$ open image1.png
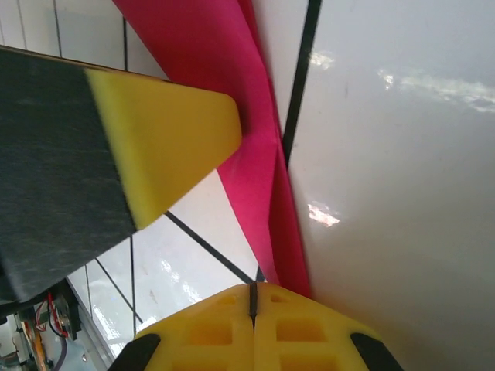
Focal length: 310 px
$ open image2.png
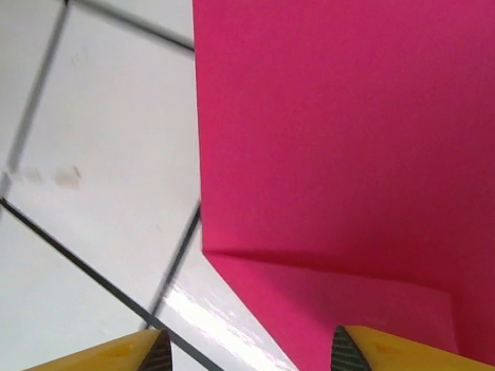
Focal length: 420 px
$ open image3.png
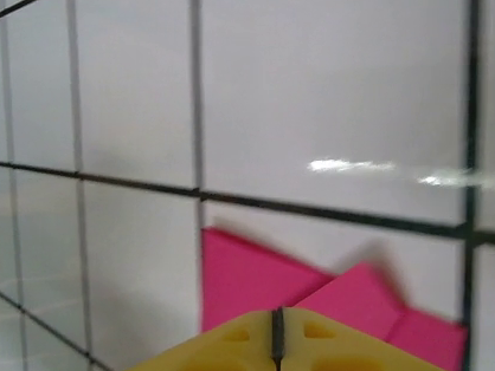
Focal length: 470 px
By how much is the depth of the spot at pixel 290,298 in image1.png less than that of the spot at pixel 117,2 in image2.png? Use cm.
9.1 cm
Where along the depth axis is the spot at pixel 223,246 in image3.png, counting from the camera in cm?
16.8 cm
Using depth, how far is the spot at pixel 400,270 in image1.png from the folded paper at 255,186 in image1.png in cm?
4.5 cm
